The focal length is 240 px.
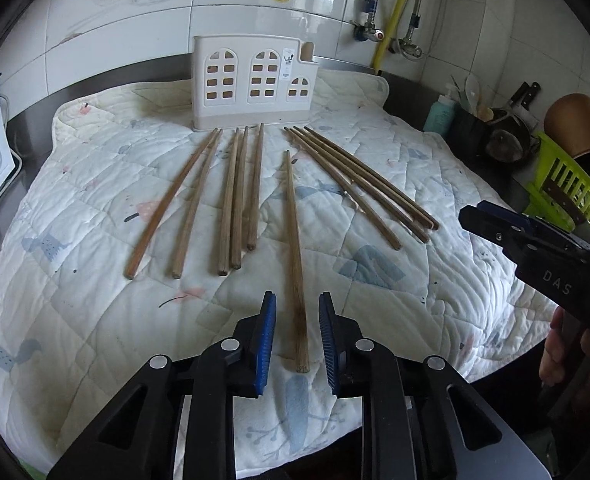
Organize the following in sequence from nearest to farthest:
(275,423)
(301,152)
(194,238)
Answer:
(275,423) < (194,238) < (301,152)

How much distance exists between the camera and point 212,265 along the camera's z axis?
15.1 centimetres

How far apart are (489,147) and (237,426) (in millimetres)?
740

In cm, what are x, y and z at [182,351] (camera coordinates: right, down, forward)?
(-6.1, 6.0, 10.9)

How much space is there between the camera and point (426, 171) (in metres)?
0.31

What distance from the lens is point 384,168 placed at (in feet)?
0.94

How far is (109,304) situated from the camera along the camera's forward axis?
0.11 m

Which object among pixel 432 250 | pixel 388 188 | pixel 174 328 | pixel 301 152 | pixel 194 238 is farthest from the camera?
pixel 301 152

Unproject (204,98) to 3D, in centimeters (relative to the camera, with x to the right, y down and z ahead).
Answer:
(-12.3, -19.1, 26.6)

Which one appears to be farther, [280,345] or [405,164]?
[405,164]

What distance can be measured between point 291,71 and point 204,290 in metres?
0.32

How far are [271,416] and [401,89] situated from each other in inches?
29.44

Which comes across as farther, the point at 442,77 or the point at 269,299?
the point at 442,77

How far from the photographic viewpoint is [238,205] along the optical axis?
190 millimetres

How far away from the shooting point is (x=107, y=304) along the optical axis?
0.11 metres

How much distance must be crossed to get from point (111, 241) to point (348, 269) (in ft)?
0.61

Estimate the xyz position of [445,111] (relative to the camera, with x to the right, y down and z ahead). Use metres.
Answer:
(0.378, -0.323, 0.445)

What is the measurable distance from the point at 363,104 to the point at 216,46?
421mm

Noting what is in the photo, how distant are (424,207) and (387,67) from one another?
0.51 m

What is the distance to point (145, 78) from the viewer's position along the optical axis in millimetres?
300

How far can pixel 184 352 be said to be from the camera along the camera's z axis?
10.8 centimetres

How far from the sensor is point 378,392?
0.05 meters
